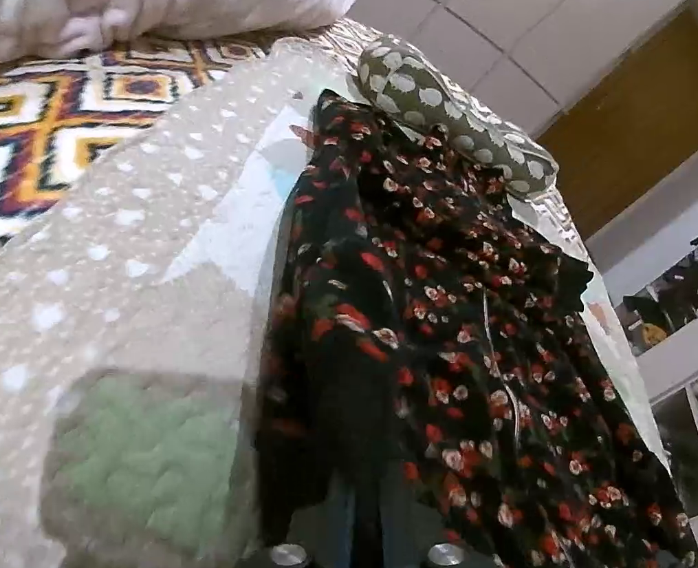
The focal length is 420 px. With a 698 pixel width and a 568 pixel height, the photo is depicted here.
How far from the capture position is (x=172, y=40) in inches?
18.33

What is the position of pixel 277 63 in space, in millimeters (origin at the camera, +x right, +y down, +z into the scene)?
(-107, -334, 567)

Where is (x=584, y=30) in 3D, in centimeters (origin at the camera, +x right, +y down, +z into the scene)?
(120.8, -144.1, 172.6)

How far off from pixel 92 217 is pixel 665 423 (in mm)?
2147

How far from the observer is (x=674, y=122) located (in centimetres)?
238.0

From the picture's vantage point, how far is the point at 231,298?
0.249 meters

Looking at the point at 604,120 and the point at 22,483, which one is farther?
the point at 604,120

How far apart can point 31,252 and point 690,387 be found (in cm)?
215.5

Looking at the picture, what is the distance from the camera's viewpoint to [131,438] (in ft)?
0.513

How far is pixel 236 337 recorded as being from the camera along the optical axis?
0.757ft

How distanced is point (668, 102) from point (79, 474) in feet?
11.829

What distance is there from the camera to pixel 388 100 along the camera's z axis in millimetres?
633

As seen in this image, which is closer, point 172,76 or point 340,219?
point 340,219

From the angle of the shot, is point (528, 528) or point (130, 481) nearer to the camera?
point (130, 481)

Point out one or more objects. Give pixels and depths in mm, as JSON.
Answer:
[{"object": "black dress", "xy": [440, 341], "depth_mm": 335}, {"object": "quilt", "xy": [117, 285], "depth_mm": 205}, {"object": "spotted pillow", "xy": [440, 113], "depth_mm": 651}]

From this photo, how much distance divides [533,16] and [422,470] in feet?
7.704

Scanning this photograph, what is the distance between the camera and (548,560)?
212mm

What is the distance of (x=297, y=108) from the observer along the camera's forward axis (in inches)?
19.34
